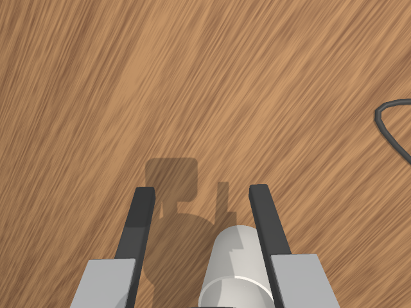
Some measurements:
The left/right displacement of the mug relative to the tool tip is 3.8 centimeters to the right.
The forward distance from the fingertips along the tool axis to the mug is 3.8 centimeters.
